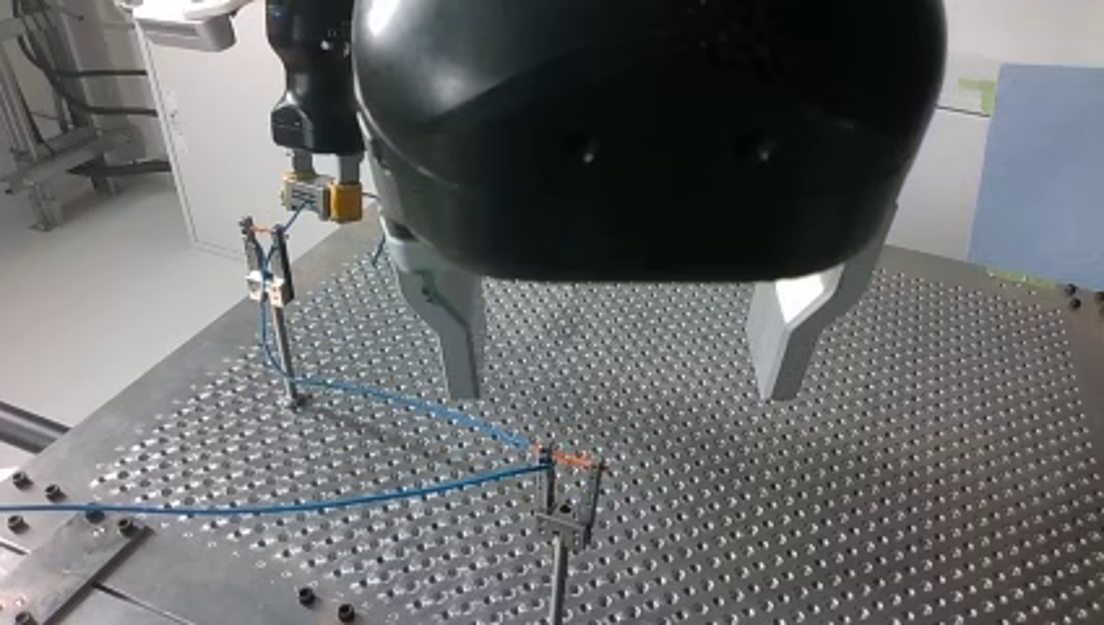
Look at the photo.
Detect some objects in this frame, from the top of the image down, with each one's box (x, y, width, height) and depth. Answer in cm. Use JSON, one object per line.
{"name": "white cabinet", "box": [143, 3, 190, 252], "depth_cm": 179.3}
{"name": "blue panel", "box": [969, 65, 135, 224], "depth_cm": 110.2}
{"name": "white cabinet", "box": [888, 109, 101, 151], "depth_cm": 129.7}

